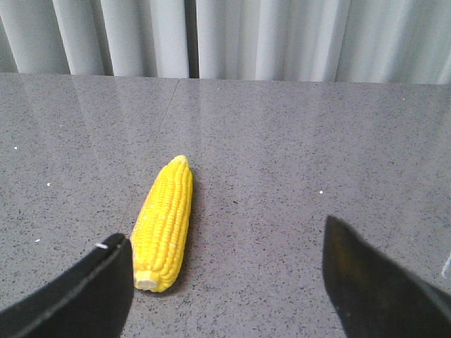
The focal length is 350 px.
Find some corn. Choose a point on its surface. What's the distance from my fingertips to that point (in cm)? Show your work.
Where the fingertips would meet: at (232, 255), depth: about 11.7 cm
Corn: at (165, 222), depth: about 32.0 cm
Forward = object depth - fingertip depth = 32.0 - 11.7 = 20.3 cm
Right of the fingertips: about -5.6 cm
Down from the fingertips: about 2.5 cm
Distance = sqrt(forward^2 + right^2 + down^2) = sqrt(20.3^2 + (-5.6)^2 + 2.5^2) = 21.2 cm
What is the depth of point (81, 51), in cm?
70.1
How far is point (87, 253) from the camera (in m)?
0.35
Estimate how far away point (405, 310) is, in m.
0.07
